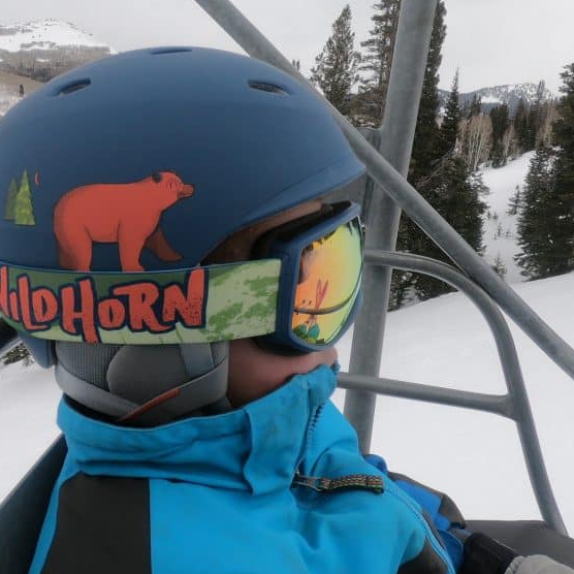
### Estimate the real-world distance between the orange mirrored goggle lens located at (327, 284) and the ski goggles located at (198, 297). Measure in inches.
4.2 in

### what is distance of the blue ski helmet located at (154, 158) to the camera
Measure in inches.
16.6 in

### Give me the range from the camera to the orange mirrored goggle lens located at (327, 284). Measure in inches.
19.2 in

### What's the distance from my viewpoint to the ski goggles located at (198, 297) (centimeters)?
42.8 cm

